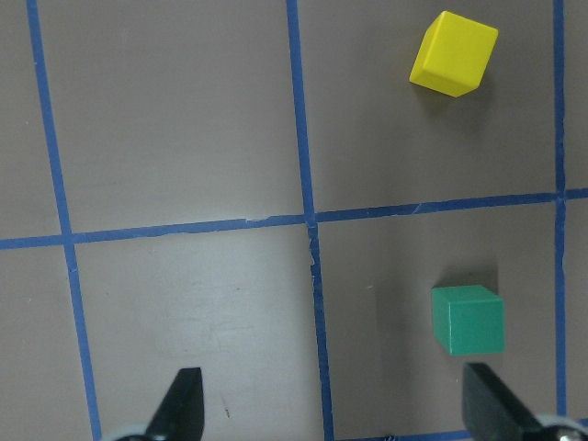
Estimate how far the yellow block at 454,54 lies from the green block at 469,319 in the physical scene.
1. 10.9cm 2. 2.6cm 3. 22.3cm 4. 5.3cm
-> 3.
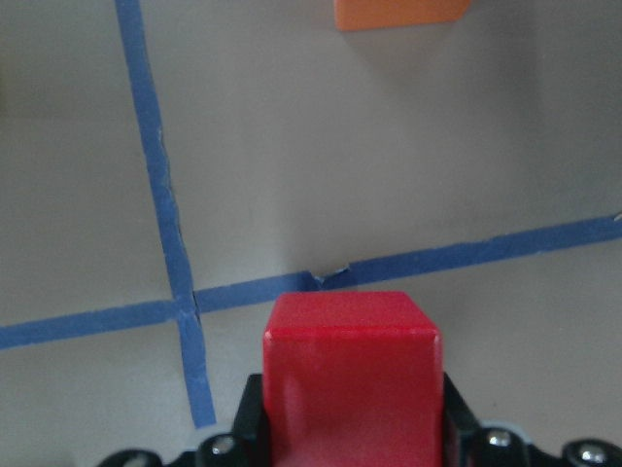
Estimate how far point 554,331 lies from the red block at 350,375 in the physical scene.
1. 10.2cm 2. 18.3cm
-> 1.
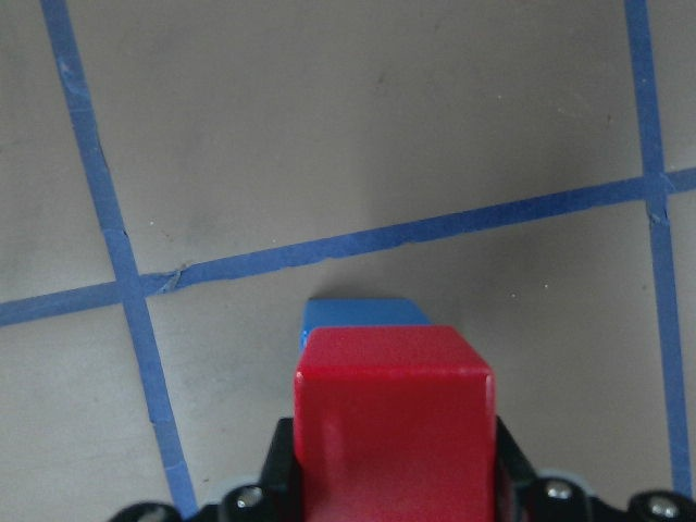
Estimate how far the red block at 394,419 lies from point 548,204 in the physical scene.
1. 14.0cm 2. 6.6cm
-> 1.
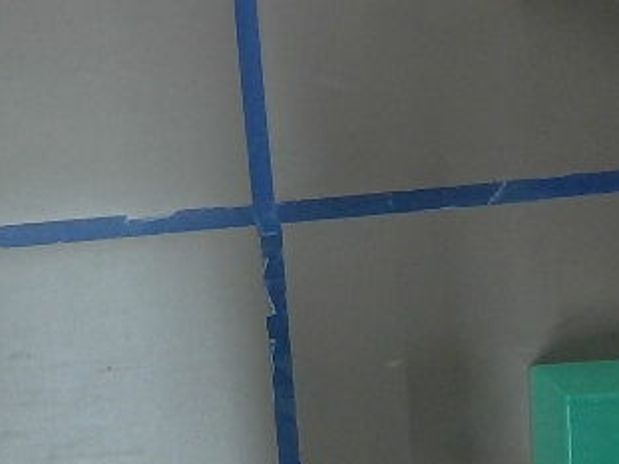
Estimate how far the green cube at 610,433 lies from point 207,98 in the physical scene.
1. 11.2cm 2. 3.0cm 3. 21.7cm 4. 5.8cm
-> 3.
